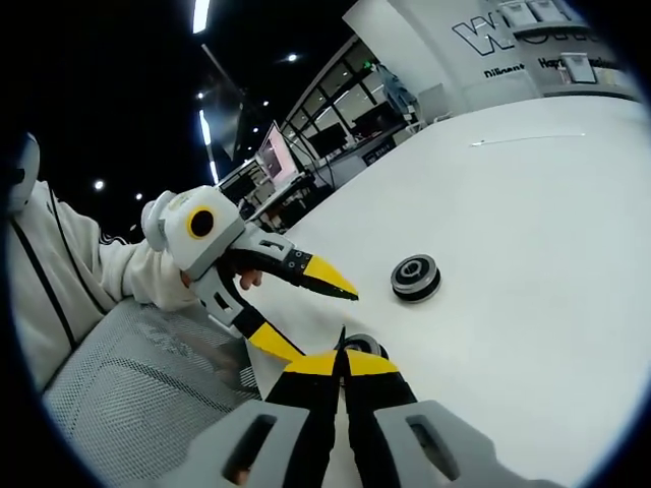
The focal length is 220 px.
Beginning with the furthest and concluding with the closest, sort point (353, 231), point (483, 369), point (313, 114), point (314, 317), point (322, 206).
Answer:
point (313, 114)
point (322, 206)
point (353, 231)
point (314, 317)
point (483, 369)

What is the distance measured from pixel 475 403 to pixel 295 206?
389.3 centimetres

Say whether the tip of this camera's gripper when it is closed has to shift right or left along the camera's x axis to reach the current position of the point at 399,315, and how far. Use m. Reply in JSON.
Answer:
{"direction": "right", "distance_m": 0.048}

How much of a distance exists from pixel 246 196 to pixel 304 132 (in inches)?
96.33

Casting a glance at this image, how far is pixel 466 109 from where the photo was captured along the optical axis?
157.9cm

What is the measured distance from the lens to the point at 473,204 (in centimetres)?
21.8

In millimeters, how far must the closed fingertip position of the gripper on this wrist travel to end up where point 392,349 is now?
43

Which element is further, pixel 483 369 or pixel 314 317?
pixel 314 317

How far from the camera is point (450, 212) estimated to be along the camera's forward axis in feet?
0.774

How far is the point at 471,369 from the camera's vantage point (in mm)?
94

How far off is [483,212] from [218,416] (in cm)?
34.7

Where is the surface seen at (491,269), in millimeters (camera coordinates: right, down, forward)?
(124, 16, 139)

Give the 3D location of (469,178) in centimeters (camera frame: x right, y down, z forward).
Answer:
(20.3, -10.9, 27.2)

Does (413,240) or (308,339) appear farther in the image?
(413,240)

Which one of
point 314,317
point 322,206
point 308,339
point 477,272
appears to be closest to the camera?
point 477,272

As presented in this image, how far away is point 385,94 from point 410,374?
279.2 centimetres

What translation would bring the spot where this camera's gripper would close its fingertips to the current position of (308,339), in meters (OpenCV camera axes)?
(-0.033, 0.030, 0.081)

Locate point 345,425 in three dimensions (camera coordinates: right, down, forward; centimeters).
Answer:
(0.6, 11.8, 10.8)

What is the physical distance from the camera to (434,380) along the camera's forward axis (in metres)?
0.104

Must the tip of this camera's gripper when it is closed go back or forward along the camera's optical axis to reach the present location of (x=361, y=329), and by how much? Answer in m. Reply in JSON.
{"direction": "forward", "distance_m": 0.053}

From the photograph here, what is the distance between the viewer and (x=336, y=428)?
10.9cm

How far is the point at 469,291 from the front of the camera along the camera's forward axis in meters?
0.140

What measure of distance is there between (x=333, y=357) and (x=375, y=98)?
4.033 meters

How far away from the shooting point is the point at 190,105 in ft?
6.544

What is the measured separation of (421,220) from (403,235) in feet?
0.111

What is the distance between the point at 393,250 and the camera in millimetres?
248
